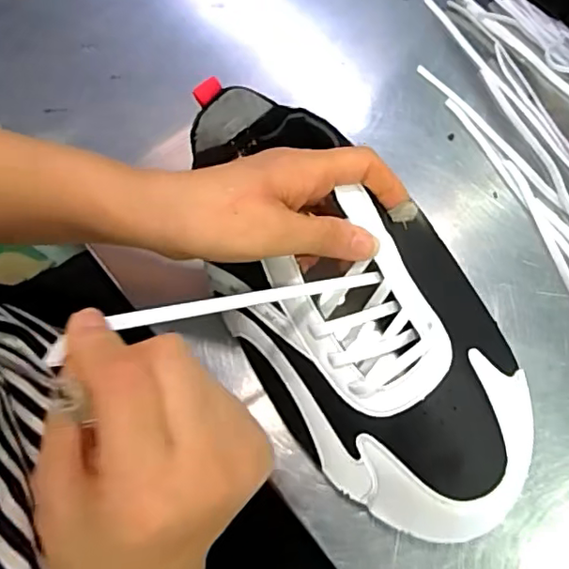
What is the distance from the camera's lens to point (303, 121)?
0.337 metres

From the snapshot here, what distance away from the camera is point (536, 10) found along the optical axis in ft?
1.379

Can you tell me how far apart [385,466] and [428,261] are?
114 mm

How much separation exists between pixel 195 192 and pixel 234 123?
8.4 centimetres

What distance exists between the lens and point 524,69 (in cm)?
41.9

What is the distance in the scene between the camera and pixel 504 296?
374mm

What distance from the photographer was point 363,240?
294mm

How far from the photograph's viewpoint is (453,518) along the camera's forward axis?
0.959 ft

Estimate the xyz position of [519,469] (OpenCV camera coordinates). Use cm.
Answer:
(12.8, 9.5, 30.1)

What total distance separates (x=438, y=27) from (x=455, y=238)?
0.626ft

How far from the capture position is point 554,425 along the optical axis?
0.347 meters

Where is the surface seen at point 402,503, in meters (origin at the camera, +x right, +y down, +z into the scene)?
(0.065, 0.110, 0.307)

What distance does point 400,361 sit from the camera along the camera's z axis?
0.297 m

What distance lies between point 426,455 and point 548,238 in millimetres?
187

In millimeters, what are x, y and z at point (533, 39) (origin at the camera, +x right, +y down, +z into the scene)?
(207, -203, 417)

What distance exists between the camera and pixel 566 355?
35.6cm

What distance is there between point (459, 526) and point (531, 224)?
206mm

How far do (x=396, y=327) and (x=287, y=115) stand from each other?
143 mm
